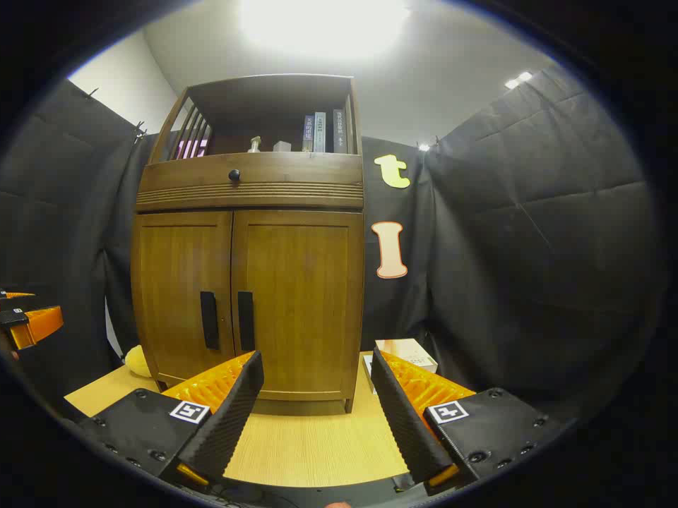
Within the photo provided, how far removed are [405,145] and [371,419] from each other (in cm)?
170.1

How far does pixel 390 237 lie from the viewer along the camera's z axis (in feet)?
3.844

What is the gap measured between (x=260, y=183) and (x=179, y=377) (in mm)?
585

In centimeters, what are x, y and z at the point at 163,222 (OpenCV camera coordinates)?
(-39.7, -8.6, 40.0)

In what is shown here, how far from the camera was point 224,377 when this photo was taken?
100 millimetres

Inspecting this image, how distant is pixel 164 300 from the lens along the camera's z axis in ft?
1.293

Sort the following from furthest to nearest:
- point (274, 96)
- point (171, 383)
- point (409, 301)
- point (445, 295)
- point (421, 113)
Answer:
point (421, 113) > point (409, 301) > point (445, 295) > point (274, 96) > point (171, 383)

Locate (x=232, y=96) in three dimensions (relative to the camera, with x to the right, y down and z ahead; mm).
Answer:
(-369, -668, 570)

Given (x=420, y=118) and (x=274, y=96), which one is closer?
(x=274, y=96)

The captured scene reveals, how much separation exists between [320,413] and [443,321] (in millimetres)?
765

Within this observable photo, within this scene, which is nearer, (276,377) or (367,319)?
(276,377)

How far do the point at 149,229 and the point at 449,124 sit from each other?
1846 millimetres

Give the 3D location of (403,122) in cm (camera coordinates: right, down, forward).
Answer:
(51.3, -112.5, 140.0)

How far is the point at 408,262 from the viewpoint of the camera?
119.9 cm

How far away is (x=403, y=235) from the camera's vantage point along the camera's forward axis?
1.205m

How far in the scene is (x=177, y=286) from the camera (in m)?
0.404

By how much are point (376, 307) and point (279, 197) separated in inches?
35.14

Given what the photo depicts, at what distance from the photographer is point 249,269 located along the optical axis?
43.8cm

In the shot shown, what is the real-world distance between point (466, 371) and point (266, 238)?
1.007 m

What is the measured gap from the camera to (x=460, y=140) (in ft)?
3.085

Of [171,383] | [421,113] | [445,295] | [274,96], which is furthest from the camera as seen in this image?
[421,113]

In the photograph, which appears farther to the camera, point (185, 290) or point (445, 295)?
point (445, 295)

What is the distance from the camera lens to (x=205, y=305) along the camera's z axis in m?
0.387
